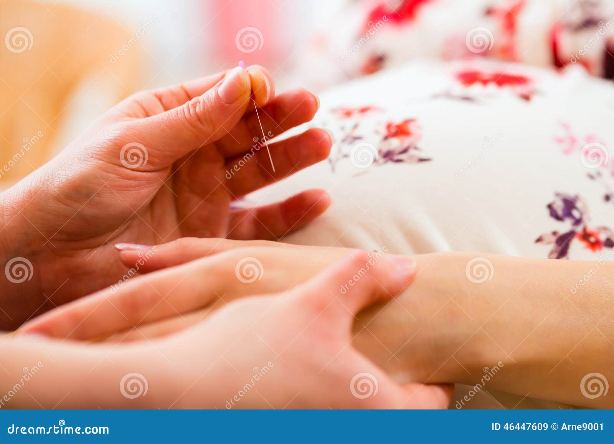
**Question:** Can you tell me which is farther away, the point at (340, 319) or the point at (400, 244)?
**Answer:** The point at (400, 244).

**Question:** i need the depth for the acupuncture needle
**Answer:** 342 millimeters.

**Question:** Between the acupuncture needle at pixel (259, 121) and the point at (84, 234), how far is it?
**Answer:** 97 millimeters.

